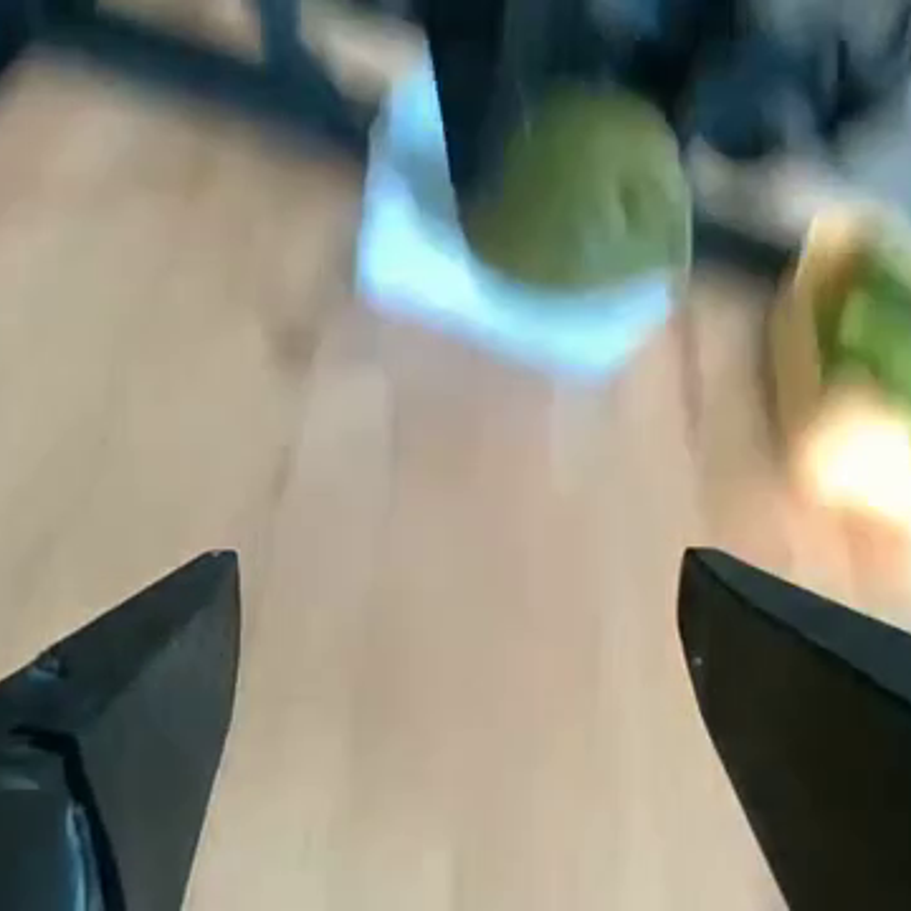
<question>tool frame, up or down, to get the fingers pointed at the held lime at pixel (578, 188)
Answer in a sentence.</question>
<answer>To aim directly at the held lime at pixel (578, 188), the end effector must shift, in its own frame, up.</answer>
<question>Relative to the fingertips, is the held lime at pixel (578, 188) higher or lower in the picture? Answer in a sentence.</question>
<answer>The held lime at pixel (578, 188) is higher in the picture.</answer>
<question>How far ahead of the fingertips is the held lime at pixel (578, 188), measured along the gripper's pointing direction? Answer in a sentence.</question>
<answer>The along-axis distance from the fingertips to the held lime at pixel (578, 188) works out to 0.120 meters.</answer>
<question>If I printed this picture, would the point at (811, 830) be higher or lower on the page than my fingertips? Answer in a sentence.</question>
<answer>In the picture, the point at (811, 830) appears lower than the fingertips.</answer>
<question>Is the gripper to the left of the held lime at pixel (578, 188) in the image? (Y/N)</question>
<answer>Y</answer>
